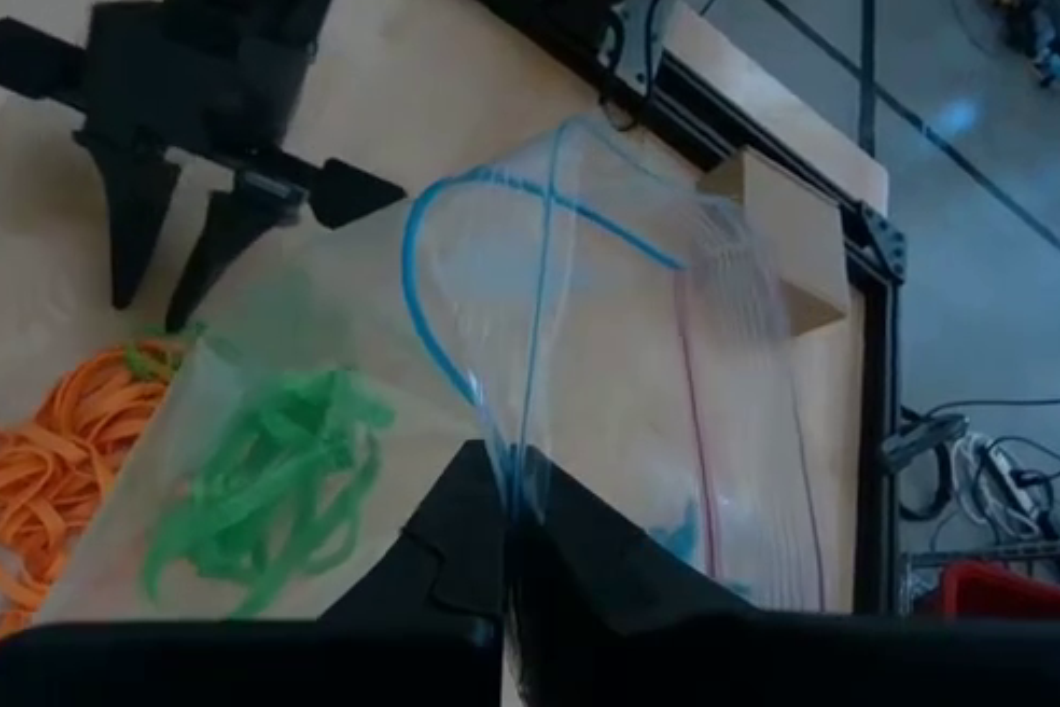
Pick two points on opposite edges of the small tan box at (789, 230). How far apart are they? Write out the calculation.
Real span ~ 14.3 cm
Edge pixels: (741, 154), (844, 315)
Span in pixels = sqrt((844 - 741)**2 + (315 - 154)**2) = 191 px
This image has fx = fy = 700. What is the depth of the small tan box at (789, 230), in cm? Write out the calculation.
Distance from the camera = focal length * real span / span in pixels = 700 * 14.3 / 191 = 52.4 cm
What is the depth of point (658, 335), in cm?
49.2
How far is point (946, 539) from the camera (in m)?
1.84
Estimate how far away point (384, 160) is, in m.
0.43
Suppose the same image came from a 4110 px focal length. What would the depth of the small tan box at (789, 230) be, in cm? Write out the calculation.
Distance from the camera = focal length * real span / span in pixels = 4110 * 14.3 / 191 = 307.7 cm
